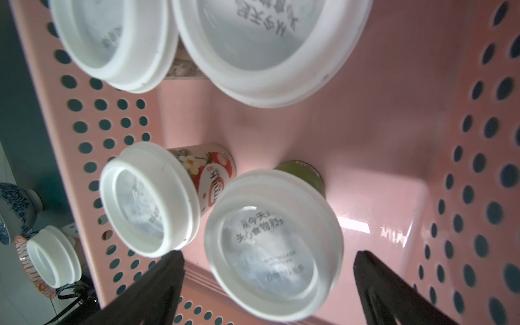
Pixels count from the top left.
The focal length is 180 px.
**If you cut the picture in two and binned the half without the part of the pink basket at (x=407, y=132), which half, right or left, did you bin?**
Left.

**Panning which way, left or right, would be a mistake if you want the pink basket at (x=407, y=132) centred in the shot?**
Left.

